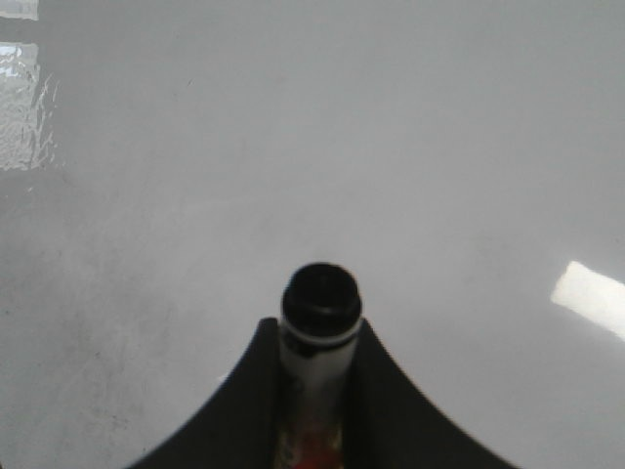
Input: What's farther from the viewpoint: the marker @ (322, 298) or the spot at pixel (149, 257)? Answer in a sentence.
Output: Between the spot at pixel (149, 257) and the marker @ (322, 298), the one that lies farther from the camera is the spot at pixel (149, 257).
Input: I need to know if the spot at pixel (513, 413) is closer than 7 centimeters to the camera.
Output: No.
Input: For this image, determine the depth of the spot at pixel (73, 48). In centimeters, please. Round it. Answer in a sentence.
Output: The camera sees the spot at pixel (73, 48) at a depth of 35 centimeters.
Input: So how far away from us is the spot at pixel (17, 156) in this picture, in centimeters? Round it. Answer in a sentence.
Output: The range from the camera to the spot at pixel (17, 156) is 32 centimeters.
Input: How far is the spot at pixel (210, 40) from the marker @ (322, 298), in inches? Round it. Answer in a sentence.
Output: Measured in 3D, the distance from the spot at pixel (210, 40) to the marker @ (322, 298) is 10 inches.
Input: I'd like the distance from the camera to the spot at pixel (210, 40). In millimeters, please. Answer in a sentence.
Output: Along the camera's viewing axis, the spot at pixel (210, 40) is 303 millimeters out.
